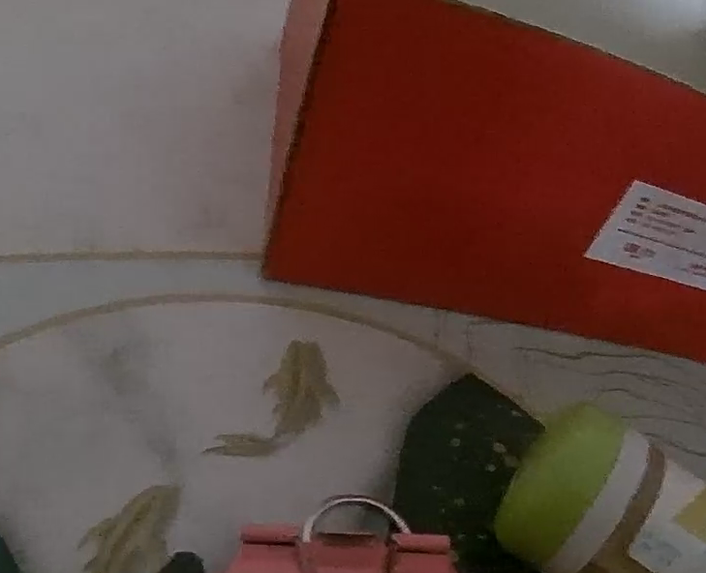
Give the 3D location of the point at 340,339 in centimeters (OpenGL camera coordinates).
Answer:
(-0.4, -1.6, -21.8)

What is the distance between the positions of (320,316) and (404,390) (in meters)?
0.035

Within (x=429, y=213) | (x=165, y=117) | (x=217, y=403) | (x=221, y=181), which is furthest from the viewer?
(x=165, y=117)

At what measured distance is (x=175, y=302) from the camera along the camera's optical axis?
0.696 feet

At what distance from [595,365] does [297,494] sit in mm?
123

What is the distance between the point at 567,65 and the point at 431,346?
0.320 ft

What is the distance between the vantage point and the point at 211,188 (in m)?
0.258

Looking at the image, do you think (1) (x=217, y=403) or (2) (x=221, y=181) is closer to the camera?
(1) (x=217, y=403)

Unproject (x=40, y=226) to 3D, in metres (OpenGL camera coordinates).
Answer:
(-0.102, 0.022, -0.221)

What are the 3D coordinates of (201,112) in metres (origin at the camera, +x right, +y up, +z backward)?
(-0.063, 0.075, -0.296)

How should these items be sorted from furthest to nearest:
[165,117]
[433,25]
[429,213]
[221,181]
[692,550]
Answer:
[165,117] > [221,181] > [429,213] > [433,25] > [692,550]

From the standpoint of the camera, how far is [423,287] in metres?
0.232

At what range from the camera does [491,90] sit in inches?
7.08

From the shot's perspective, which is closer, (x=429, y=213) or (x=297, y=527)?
(x=297, y=527)

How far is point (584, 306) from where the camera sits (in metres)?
0.239

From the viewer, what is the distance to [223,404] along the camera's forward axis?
18.9 centimetres

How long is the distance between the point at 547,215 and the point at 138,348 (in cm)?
12.4

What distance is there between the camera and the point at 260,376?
200mm

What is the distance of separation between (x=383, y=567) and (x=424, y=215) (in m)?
0.106

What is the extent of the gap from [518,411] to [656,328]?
0.235 ft

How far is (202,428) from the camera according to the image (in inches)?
7.14

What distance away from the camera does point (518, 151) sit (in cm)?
19.4

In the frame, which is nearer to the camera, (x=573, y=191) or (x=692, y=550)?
(x=692, y=550)
